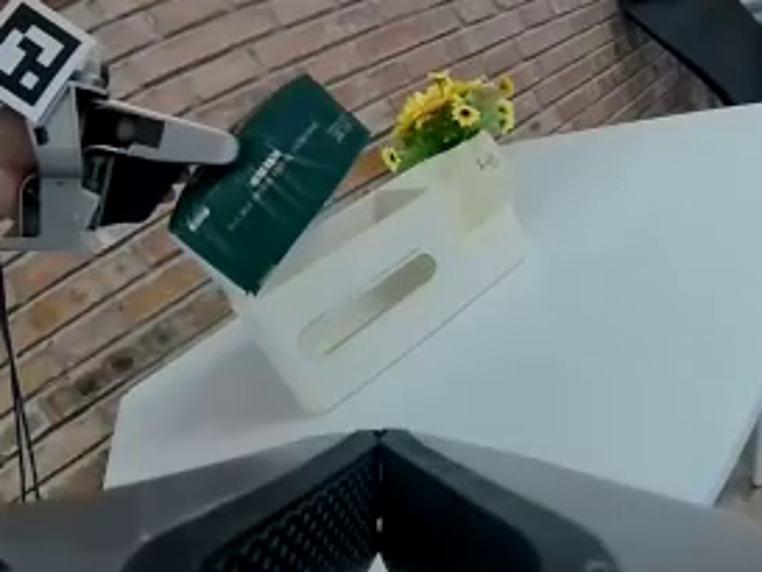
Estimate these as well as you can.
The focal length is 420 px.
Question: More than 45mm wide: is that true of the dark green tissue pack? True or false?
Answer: true

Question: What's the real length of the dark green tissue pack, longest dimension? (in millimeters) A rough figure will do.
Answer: 155

